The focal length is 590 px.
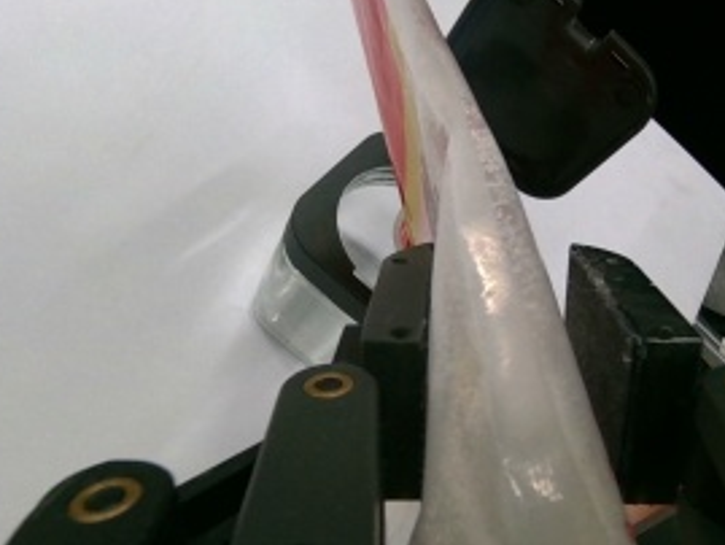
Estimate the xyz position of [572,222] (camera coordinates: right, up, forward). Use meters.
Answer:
(0.136, 0.032, 0.363)

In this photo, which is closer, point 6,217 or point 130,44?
point 6,217

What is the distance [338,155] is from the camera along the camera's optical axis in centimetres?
32.5

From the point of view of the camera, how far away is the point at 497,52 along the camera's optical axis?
0.658 ft

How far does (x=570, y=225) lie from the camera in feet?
1.18

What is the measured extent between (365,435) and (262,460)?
1.1 centimetres

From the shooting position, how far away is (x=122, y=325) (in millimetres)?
254

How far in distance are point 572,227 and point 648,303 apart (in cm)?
29.6

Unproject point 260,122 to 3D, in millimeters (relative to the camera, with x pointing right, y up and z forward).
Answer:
(-52, 78, 317)

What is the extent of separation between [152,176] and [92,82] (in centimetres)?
5.5

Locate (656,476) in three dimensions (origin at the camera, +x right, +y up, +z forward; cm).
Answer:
(4.1, -2.9, 7.7)

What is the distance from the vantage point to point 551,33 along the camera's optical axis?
186 mm

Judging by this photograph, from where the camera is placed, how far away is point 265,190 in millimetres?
302

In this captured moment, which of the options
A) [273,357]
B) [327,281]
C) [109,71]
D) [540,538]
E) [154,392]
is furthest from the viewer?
[109,71]

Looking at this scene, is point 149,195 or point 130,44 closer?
point 149,195

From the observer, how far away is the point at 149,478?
6.5 centimetres

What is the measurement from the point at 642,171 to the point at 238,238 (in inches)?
11.48

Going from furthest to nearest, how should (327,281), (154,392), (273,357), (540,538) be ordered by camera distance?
1. (273,357)
2. (154,392)
3. (327,281)
4. (540,538)

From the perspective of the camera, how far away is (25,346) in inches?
9.45

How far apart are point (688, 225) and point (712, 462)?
1.275ft

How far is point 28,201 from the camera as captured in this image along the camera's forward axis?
0.863 feet

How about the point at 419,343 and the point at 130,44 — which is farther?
the point at 130,44

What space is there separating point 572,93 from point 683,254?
0.832 feet
